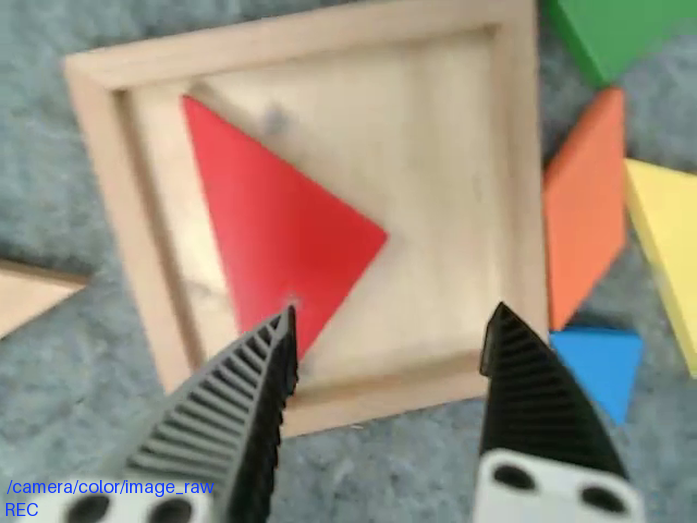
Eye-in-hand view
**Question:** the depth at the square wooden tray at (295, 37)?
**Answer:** 11.4 centimeters

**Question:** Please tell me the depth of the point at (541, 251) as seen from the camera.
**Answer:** 12.7 centimeters

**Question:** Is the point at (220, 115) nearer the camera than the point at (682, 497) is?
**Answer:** Yes

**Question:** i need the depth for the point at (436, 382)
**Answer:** 14.0 centimeters

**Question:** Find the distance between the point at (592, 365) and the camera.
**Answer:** 13.8 centimeters

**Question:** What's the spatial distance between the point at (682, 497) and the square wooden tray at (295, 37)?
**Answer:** 19.2 centimeters

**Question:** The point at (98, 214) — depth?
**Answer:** 13.5 centimeters

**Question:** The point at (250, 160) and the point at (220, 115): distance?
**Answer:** 1.4 centimeters

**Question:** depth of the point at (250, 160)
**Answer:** 12.1 centimeters

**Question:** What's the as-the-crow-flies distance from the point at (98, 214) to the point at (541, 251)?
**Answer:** 11.8 centimeters

